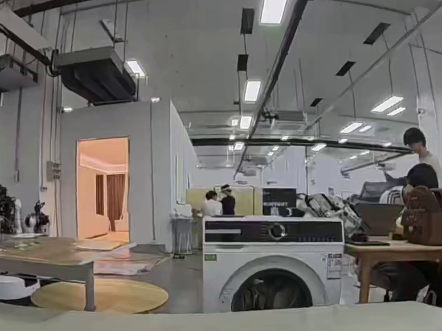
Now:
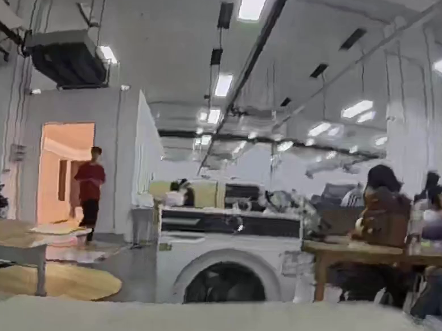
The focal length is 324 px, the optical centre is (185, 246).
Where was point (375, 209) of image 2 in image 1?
[414, 207]
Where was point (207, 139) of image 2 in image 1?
[241, 145]
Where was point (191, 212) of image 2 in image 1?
[232, 221]
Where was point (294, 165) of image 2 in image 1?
[329, 165]
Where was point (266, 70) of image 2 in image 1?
[293, 72]
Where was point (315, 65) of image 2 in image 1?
[341, 63]
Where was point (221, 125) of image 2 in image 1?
[253, 130]
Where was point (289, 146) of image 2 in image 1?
[323, 146]
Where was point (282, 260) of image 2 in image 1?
[326, 264]
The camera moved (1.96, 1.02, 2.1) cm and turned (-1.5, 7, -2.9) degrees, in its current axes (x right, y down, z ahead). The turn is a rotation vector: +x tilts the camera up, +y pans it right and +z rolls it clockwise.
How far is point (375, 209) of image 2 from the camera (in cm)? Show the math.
Same point in image 1: (414, 207)
Lens distortion: too large to triangulate
Depth by eye ≈ 132.6 cm
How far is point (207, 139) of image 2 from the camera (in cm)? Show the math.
Same point in image 1: (241, 145)
Lens distortion: small
With the camera's turn undone = (241, 145) rotated by (1.5, -7, 2.9) degrees = (206, 139)
Parallax in x = 206 - 207 = -1 px, too small to triangulate
Depth by eye ≈ 773.6 cm
